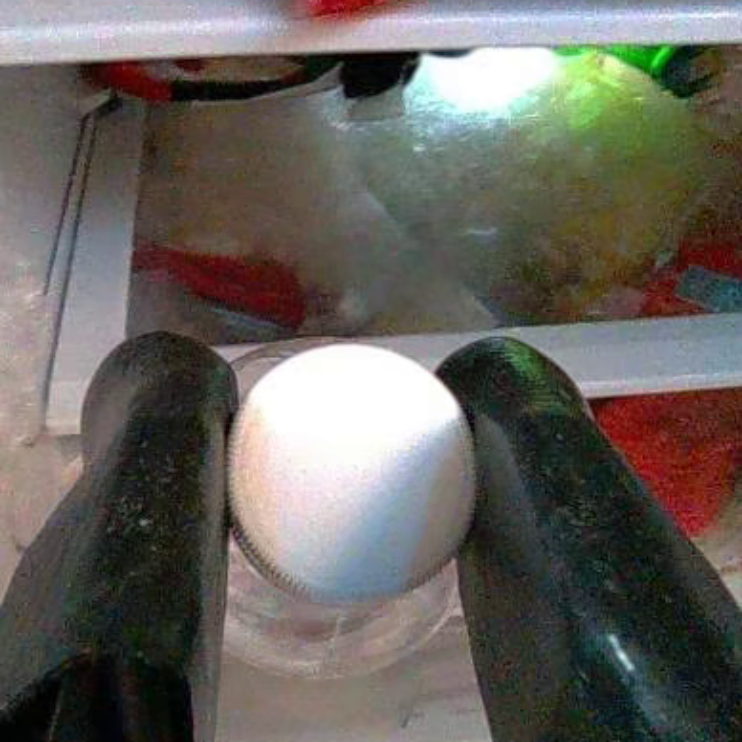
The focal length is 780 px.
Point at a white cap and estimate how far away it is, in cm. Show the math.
Location: (349, 442)
Endpoints: (351, 345), (351, 599)
Apparent size = 599 - 345 = 254 px
Real size ≈ 2.8 cm
Depth = focal length × real size / apparent size = 780 × 2.8 / 254 = 8.6 cm
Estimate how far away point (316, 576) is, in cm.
8.1
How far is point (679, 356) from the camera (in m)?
0.317
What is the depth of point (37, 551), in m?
0.067
